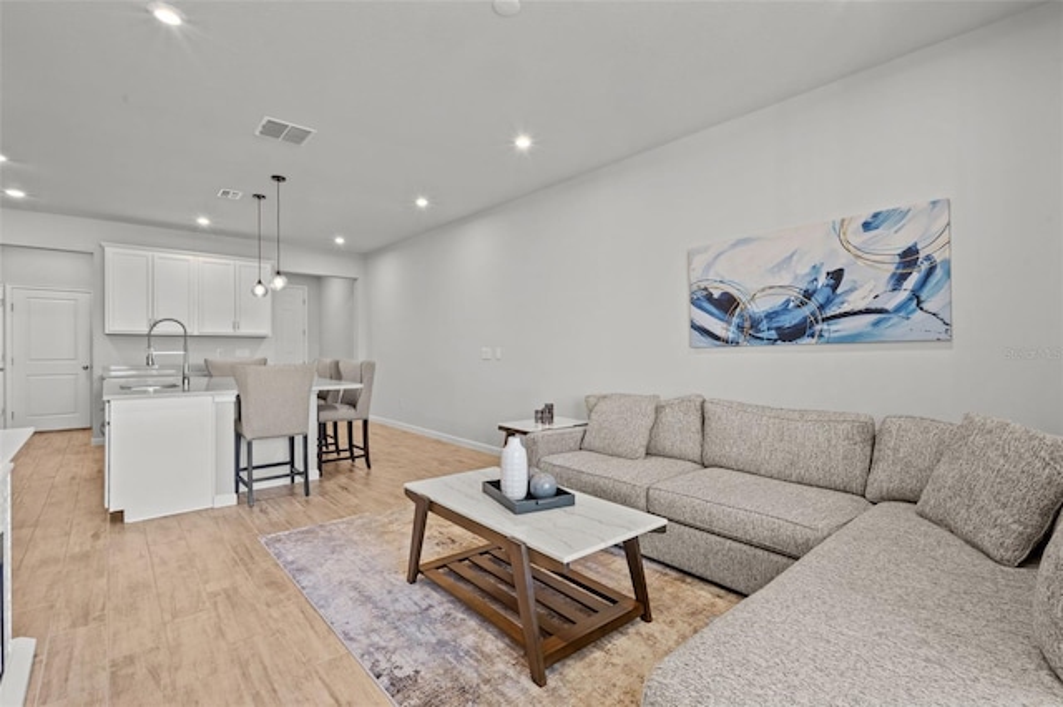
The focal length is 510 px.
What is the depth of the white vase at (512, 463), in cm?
216.0
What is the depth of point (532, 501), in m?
2.123
